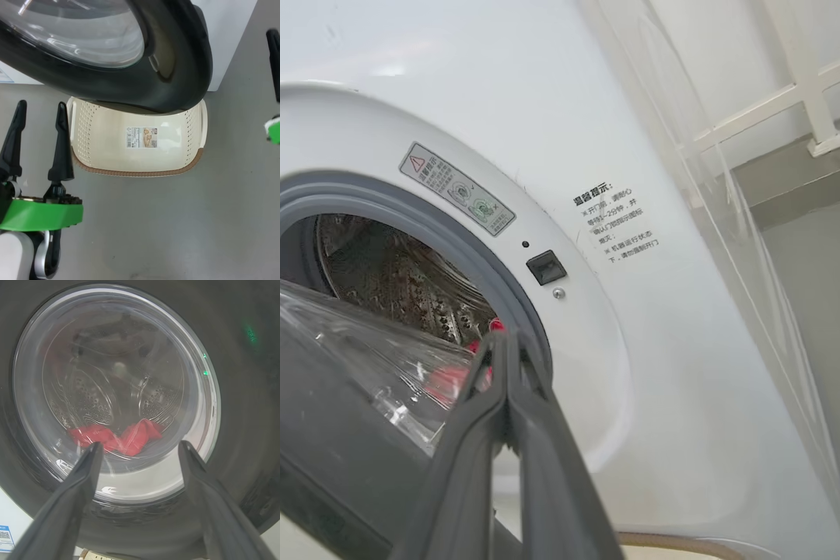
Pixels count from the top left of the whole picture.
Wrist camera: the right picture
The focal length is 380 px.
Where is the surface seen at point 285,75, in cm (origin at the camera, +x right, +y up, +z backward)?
(-17.3, 13.1, -22.2)

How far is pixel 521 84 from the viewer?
19.7cm

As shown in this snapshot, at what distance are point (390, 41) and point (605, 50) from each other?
0.371 ft

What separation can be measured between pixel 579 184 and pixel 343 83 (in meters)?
0.154

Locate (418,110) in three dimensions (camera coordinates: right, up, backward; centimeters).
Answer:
(-8.1, 9.8, -21.5)

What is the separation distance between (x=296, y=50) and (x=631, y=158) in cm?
20.7

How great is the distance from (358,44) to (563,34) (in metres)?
0.115

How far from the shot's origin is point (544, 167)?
21.7 cm

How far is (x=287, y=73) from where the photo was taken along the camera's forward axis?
0.221 metres

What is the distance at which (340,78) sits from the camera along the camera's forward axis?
215 millimetres

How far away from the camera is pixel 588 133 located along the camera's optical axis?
203mm

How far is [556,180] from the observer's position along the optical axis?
219mm

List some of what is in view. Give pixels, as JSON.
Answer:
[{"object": "steel drum", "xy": [386, 272]}, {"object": "grey-blue gasket", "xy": [371, 194]}]

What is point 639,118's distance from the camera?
195 mm

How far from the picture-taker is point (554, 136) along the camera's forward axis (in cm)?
20.7
